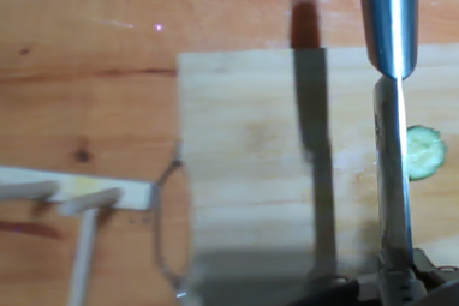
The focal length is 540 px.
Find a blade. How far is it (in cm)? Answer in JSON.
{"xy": [388, 90], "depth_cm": 19.4}
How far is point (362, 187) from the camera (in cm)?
39.3
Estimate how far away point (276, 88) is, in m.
0.393
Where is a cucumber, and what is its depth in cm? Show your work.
Pixel: (428, 148)
Opposite edges: (427, 127), (427, 177)
Size in the image = 177 − 127 = 50 px
Physical size ≈ 3.5 cm
Depth = focal length × physical size ÷ size in the image = 540 × 3.5 ÷ 50 = 37.8 cm
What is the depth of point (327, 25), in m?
0.416
